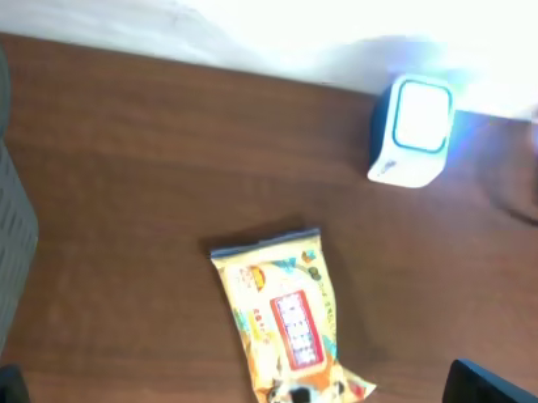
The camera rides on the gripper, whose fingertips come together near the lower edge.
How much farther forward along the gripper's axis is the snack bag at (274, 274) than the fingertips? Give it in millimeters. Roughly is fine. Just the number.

357

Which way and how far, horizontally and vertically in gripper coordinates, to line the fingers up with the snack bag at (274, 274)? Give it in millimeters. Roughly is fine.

right 39, down 186

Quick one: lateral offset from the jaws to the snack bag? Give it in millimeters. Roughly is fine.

right 39

